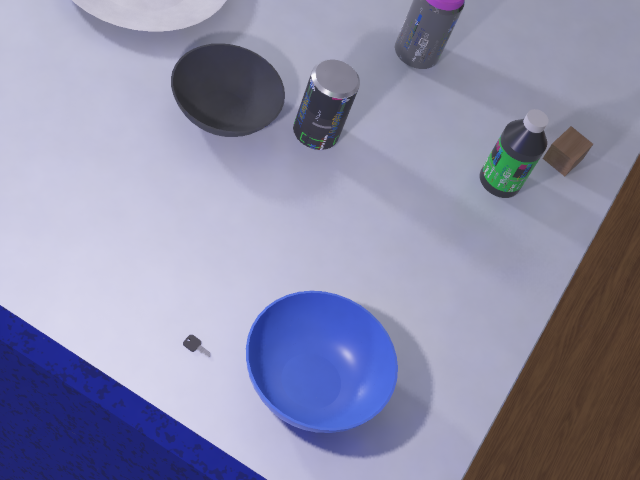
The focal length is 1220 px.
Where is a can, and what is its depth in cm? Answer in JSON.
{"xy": [326, 104], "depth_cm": 160.0}
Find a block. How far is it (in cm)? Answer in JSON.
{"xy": [567, 151], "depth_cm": 174.4}
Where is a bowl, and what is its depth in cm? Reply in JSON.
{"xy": [227, 89], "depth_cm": 170.1}
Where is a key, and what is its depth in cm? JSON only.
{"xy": [195, 345], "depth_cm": 147.1}
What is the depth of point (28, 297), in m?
1.46
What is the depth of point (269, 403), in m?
1.38
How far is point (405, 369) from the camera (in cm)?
152.5
